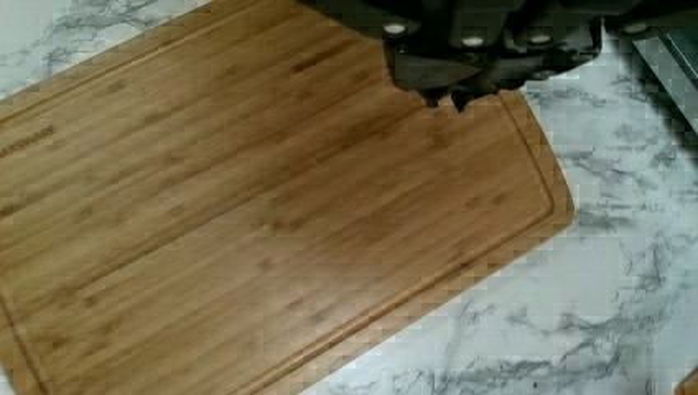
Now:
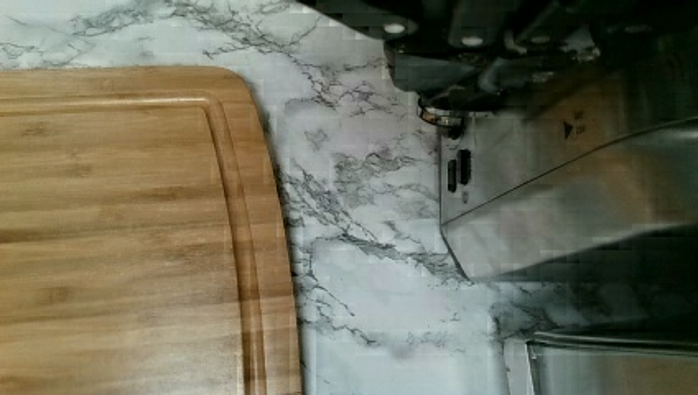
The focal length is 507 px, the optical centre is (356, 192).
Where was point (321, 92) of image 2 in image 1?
out of view
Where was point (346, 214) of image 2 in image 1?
out of view
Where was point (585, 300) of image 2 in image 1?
out of view
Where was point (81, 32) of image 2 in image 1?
out of view
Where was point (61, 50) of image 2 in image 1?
out of view
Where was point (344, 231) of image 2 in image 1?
out of view
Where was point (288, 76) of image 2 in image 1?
out of view
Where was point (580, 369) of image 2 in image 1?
out of view
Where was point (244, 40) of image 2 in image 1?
out of view
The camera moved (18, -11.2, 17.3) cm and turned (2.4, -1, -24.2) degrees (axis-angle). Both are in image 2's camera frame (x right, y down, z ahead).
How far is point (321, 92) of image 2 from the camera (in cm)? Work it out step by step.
In image 1: out of view, so can't triangulate
Estimated depth: about 29.2 cm
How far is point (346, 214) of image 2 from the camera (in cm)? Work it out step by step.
In image 1: out of view, so can't triangulate
Estimated depth: about 27.8 cm
